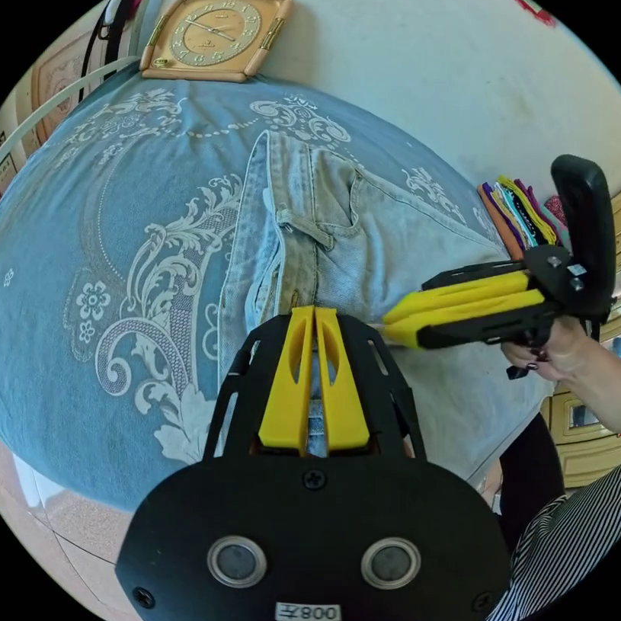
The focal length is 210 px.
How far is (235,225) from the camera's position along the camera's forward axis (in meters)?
0.254

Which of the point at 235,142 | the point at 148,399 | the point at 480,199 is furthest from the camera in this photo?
the point at 480,199

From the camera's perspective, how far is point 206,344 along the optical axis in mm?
197

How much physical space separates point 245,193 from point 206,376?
9.90 inches

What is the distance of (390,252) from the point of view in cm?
32.5

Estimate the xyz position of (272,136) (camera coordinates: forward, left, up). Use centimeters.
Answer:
(23.2, 5.2, 23.5)

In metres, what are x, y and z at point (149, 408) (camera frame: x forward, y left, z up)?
(0.155, 0.152, -0.089)

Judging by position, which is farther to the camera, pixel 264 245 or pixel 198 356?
pixel 264 245

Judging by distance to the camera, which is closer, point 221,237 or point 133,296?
point 133,296

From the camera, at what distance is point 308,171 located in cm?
25.0

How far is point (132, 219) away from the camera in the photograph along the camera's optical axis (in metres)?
0.205

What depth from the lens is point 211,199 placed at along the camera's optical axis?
0.257 m

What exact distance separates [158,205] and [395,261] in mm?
358

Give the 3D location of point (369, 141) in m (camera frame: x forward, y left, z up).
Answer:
(0.511, -0.171, 0.504)

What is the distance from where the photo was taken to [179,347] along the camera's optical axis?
18.6 centimetres

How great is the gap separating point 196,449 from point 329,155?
0.402 meters

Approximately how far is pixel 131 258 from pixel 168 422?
0.182 metres

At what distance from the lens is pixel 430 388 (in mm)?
256

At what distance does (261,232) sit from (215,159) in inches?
6.88

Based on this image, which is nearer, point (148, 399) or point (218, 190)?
point (148, 399)

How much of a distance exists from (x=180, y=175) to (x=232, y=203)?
103 millimetres

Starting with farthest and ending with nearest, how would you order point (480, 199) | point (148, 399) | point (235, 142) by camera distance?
point (480, 199), point (235, 142), point (148, 399)

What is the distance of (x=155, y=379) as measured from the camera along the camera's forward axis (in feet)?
0.545
